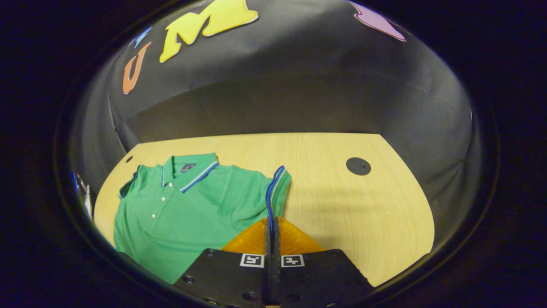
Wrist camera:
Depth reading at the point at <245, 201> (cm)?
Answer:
19.2
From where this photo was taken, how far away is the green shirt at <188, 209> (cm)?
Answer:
18.0
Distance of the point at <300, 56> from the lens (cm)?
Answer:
18.8
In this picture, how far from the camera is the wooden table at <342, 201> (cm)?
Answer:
16.3
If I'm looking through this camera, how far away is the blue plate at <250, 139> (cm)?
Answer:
No blue plate in this image
